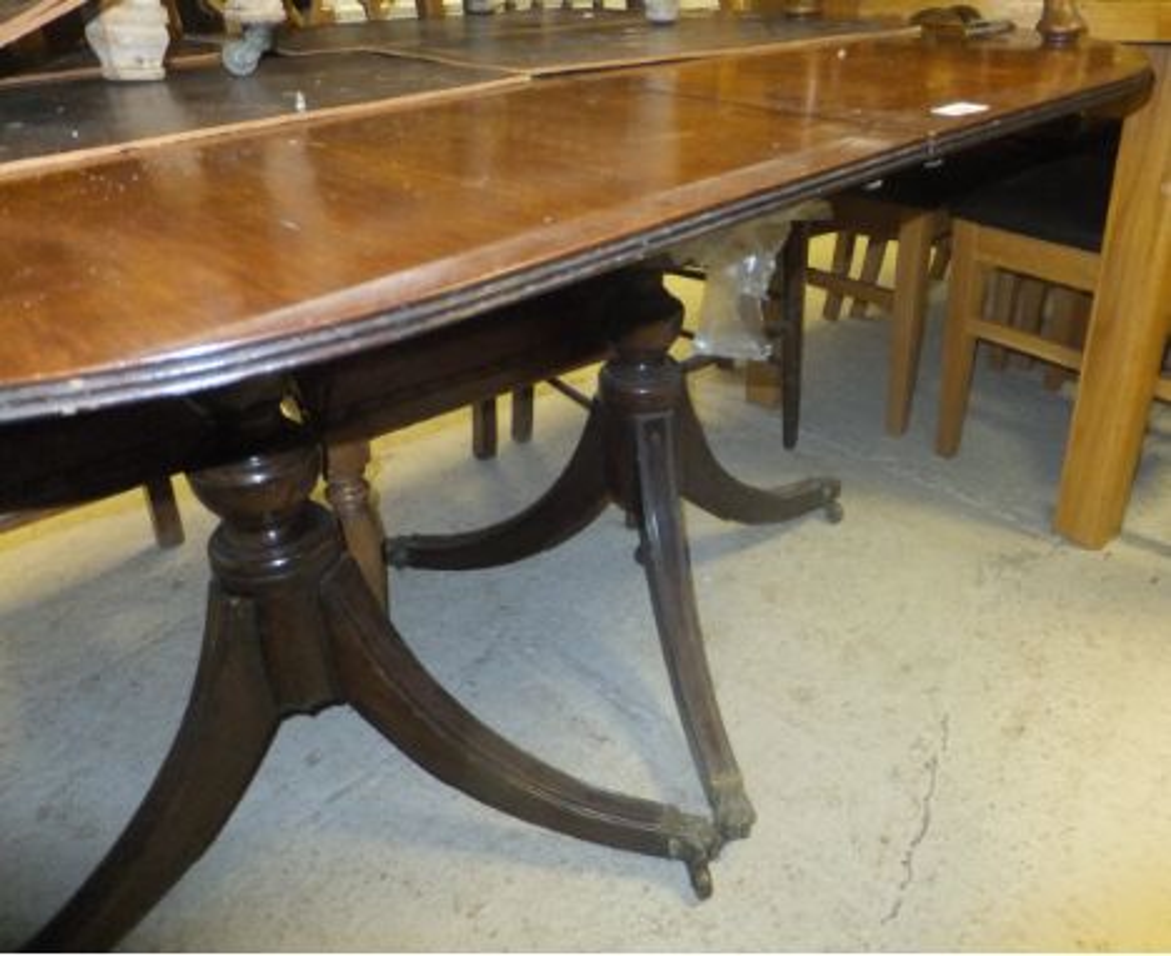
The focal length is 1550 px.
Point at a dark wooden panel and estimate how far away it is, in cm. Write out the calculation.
Location: (574, 36)
Edge pixels: (278, 46), (904, 31)
Size in the image = √((904 - 278)² + (46 - 31)²) = 626 px
Actual size ≈ 111.0 cm
Distance from the camera = focal length · actual size / size in the image = 1550 · 111.0 / 626 = 274.8 cm
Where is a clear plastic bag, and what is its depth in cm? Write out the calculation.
Location: (739, 281)
Edge pixels: (709, 354), (766, 216)
Size in the image = √((766 - 709)² + (354 - 216)²) = 149 px
Actual size ≈ 28.9 cm
Distance from the camera = focal length · actual size / size in the image = 1550 · 28.9 / 149 = 300.6 cm
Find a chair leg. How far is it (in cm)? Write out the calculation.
Location: (959, 339)
Edge pixels: (947, 456), (969, 226)
Size in the image = √((969 - 947)² + (456 - 226)²) = 231 px
Actual size ≈ 47.6 cm
Distance from the camera = focal length · actual size / size in the image = 1550 · 47.6 / 231 = 319.4 cm
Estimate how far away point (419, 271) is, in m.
1.713
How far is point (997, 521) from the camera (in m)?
3.056
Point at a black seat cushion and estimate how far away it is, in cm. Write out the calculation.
Location: (1049, 201)
Edge pixels: (952, 213), (1109, 193)
Size in the image = √((1109 - 952)² + (213 - 193)²) = 158 px
Actual size ≈ 30.5 cm
Distance from the camera = focal length · actual size / size in the image = 1550 · 30.5 / 158 = 299.2 cm
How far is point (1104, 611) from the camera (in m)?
2.794
